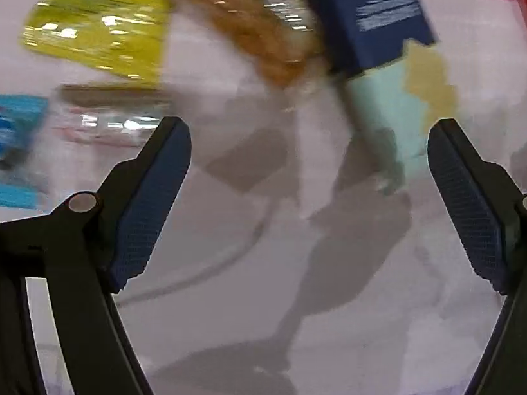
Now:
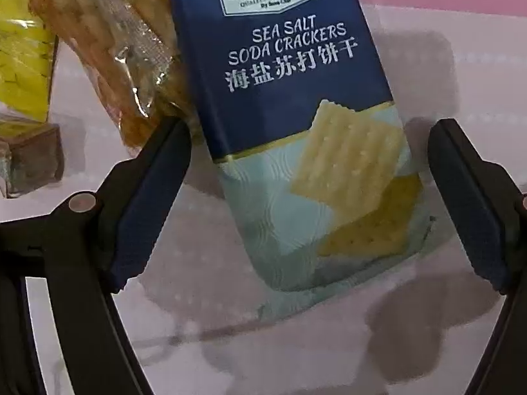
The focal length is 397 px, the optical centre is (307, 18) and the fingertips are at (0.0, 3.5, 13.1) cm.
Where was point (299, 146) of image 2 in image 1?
[400, 65]
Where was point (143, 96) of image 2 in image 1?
[291, 44]
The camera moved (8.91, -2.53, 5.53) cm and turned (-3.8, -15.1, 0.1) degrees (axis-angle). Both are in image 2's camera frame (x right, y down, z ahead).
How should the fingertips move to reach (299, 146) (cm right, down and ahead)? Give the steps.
Same point in image 1: (400, 65)
Lens distortion: small
Without the rotation = (400, 65) rotated by (3.8, 15.1, -0.1) degrees = (520, 42)
Parallax in x = 520 - 299 = 221 px
Pixels from centre = 520 - 307 = 213 px
Depth = (focal length * move right - pixels from centre * move ahead) / parallax = (397 * 8.91 - 213 * 5.53) / 221 = (3537.27 - 1177.89) / 221 = 2359.38 / 221 = 10.7 cm
Right of the camera: about -0.2 cm
Down from the camera: about 3.6 cm
From the fingertips = (right, down, depth) - fingertips = (-0.2, 3.6, 10.7) - (0.0, 3.5, 13.1) = (-0.2, 0.1, -2.4) cm
If I closed now, would that point be between the fingertips? yes
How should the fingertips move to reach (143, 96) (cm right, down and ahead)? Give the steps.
Same point in image 1: (291, 44)
Lens distortion: noticeable, but triangulation still works here
Without the rotation = (291, 44) rotated by (3.8, 15.1, -0.1) degrees = (397, 18)
Parallax in x = 397 - 143 = 254 px
Pixels from centre = 397 - 307 = 90 px
Depth = (focal length * move right - pixels from centre * move ahead) / parallax = (397 * 8.91 - 90 * 5.53) / 254 = (3537.27 - 497.7) / 254 = 3039.57 / 254 = 12.0 cm
Right of the camera: about -5.4 cm
Down from the camera: about 2.5 cm
From the fingertips = (right, down, depth) - fingertips = (-5.4, 2.5, 12.0) - (0.0, 3.5, 13.1) = (-5.4, -1.0, -1.1) cm
If I closed now, would that point be between the fingertips? no
